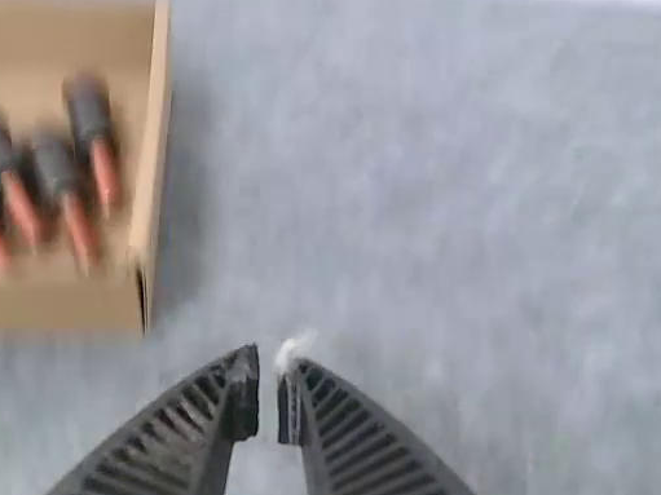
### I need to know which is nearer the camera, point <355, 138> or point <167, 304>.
point <167, 304>

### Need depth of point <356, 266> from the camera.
263 millimeters

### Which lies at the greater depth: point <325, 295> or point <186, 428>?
point <325, 295>

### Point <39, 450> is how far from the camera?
199 millimeters

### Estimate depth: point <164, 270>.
250 millimeters

